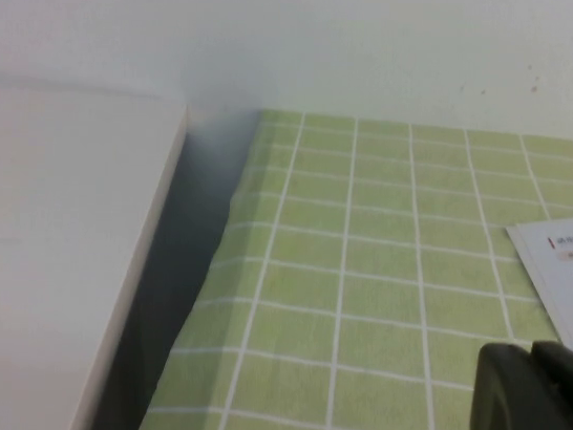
Of the point at (162, 274) and the point at (67, 263), is the latter farther from the camera? Nope
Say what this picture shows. A close view of a green gridded surface with a large white object on the left, part of a white item on the right and dark gripper parts in the bottom right corner.
Not the pixel distance, the real one: how far is the point at (254, 428) from the point at (67, 263), in centimetres? About 16.7 cm apart.
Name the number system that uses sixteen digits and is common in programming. Hexadecimal.
Tell me which of the point at (254, 428) and the white flat-topped block at pixel (50, 264) is more distant from the lens. The white flat-topped block at pixel (50, 264) is deeper.
How far do you reckon the white flat-topped block at pixel (50, 264) is from the point at (162, 274), in centimetres? Best guess: 35.3 cm.
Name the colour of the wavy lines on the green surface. The lines are straight, and whitish.
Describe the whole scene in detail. A green surface marked with a grid of pale lines fills much of the view, with a plain pale area beyond it. A large white flat-topped object stands on the left with its side in shadow, and a white item with small dark and reddish marks is partly visible at the right edge. Dark gripper parts show in the bottom right corner.
